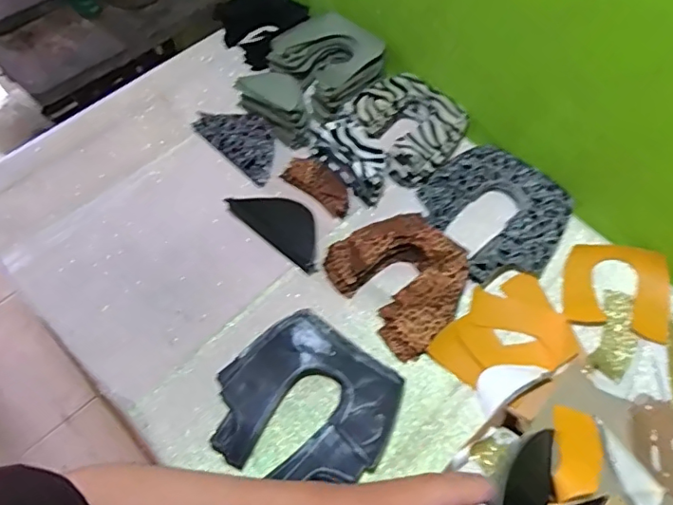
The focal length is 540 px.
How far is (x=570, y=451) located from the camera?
1.696ft

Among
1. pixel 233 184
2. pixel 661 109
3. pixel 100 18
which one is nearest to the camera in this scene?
pixel 661 109

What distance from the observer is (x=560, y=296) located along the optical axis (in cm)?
69.5

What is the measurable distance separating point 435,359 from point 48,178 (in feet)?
1.954

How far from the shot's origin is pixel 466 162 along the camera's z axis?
767 mm

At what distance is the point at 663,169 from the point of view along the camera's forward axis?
2.070 ft

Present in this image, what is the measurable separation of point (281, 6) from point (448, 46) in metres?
0.340

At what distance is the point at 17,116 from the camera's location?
1.703 meters

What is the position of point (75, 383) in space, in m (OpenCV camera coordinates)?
(-0.658, 0.333, 1.423)

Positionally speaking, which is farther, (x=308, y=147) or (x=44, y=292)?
(x=308, y=147)

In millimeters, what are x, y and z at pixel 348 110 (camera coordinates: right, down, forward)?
(19, -207, 796)

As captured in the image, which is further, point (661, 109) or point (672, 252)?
point (672, 252)

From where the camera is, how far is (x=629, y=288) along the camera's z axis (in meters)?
0.686

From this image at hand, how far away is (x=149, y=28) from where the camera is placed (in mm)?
1016

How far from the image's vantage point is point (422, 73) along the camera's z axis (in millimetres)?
814

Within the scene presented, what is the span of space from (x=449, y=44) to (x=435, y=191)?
20.4 cm

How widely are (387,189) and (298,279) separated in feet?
0.610

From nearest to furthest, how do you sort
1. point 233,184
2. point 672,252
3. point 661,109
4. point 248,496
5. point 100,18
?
point 248,496 → point 661,109 → point 672,252 → point 233,184 → point 100,18

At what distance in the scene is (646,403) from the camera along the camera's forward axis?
1.995ft

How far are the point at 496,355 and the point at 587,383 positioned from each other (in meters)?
0.106

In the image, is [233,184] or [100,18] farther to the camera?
[100,18]

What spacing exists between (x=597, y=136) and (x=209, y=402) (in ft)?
1.875

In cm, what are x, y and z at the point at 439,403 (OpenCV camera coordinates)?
(12.1, 17.8, 63.2)
